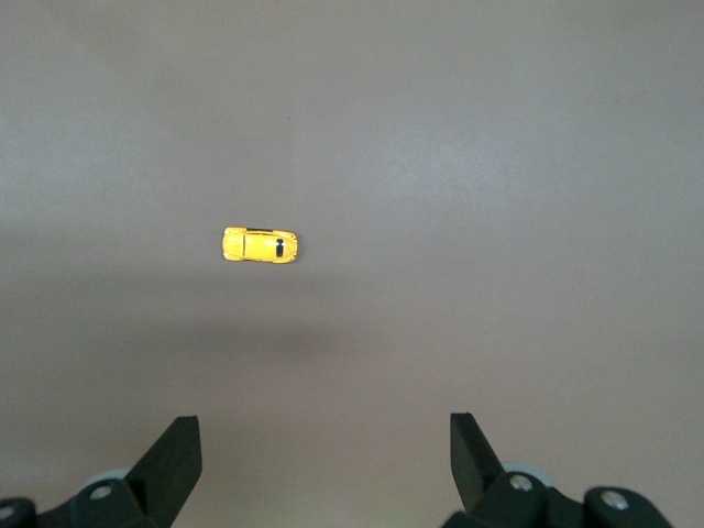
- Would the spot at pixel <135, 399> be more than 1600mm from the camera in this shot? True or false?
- false
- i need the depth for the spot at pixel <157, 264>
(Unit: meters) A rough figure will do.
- approximately 0.63m
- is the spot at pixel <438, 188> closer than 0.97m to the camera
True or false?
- true
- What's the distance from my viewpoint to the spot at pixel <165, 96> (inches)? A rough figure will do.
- approximately 23in
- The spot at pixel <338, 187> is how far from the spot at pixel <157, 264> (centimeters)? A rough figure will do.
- approximately 29cm
